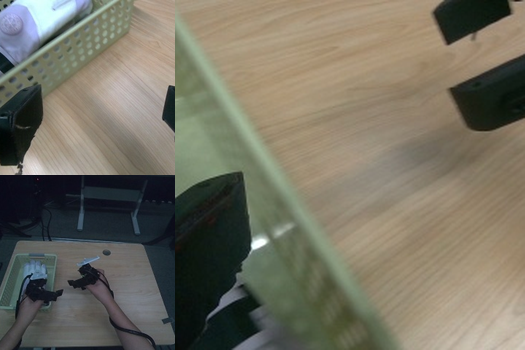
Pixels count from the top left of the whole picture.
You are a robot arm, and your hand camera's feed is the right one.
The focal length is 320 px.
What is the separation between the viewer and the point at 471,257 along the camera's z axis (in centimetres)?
22.4

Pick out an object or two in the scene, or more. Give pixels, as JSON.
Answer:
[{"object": "basket wall", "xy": [284, 225]}]

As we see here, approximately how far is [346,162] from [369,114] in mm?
58

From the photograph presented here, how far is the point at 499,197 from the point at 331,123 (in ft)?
0.507

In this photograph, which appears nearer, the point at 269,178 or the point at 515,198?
the point at 269,178

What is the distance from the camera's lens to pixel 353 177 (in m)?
0.248

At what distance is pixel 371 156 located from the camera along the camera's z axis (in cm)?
26.0

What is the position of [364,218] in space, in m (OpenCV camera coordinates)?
(0.010, 0.031, 0.230)

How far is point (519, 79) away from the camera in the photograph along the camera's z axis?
0.114 m

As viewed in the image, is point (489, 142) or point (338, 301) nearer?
point (338, 301)

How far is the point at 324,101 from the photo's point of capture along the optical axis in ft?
0.938

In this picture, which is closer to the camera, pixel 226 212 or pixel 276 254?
pixel 226 212

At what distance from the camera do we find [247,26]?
32.7cm

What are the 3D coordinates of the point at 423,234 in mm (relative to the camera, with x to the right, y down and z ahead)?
(54, 44, 229)

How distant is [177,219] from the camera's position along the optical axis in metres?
0.064

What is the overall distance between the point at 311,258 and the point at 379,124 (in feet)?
0.542

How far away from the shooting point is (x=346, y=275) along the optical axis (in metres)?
0.125

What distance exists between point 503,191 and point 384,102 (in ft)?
0.436
